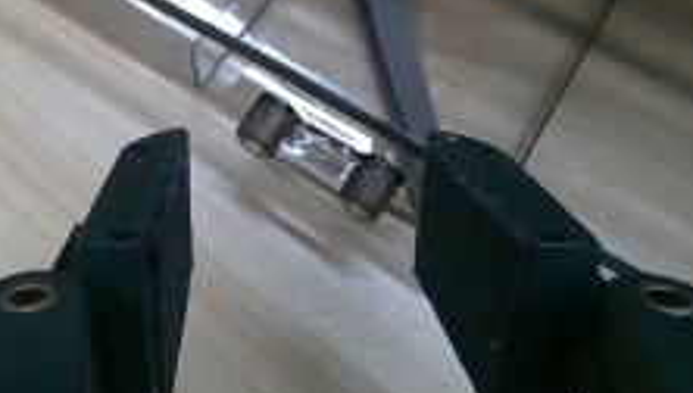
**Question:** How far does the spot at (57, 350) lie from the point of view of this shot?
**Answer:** That's 2.4 inches.

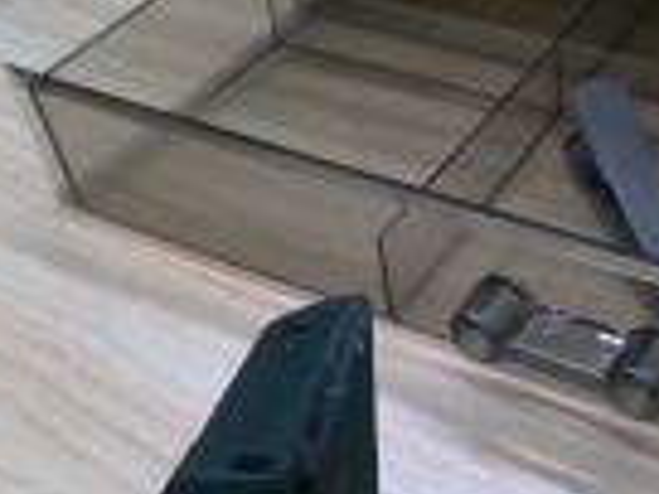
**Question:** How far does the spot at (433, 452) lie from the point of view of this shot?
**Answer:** That's 6.2 inches.

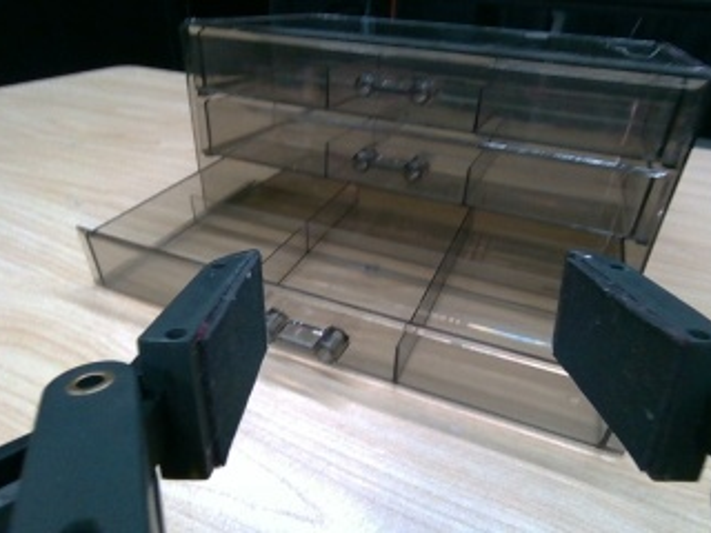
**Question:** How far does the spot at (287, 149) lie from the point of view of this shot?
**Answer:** That's 9.5 inches.

